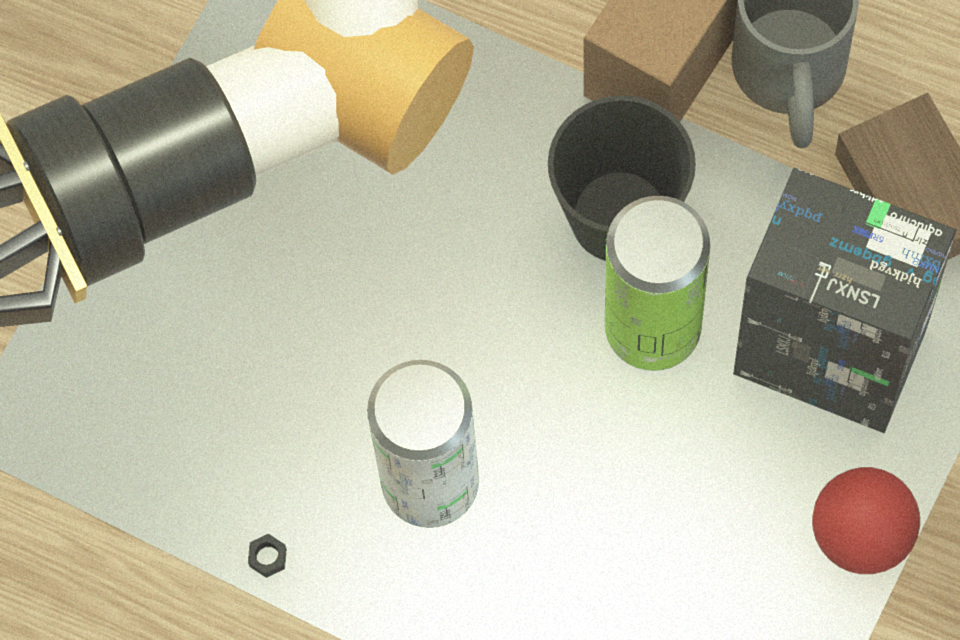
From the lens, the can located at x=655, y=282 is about 171 cm away.
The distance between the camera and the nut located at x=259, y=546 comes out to 180 cm.
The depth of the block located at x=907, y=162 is 184 cm.
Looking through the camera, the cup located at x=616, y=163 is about 186 cm away.
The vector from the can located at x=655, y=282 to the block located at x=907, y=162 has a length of 20 cm.
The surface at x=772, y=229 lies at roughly 170 cm from the camera.
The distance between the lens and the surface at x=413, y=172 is 188 cm.
